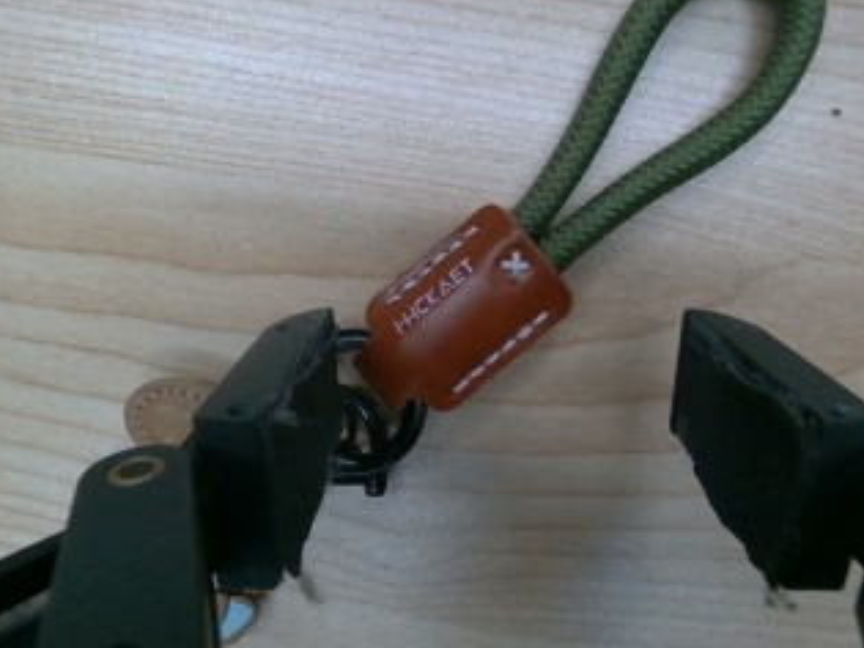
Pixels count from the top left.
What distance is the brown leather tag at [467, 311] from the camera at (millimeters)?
104 millimeters.
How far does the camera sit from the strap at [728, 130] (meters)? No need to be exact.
0.10 meters.
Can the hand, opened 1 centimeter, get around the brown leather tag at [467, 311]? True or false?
False.
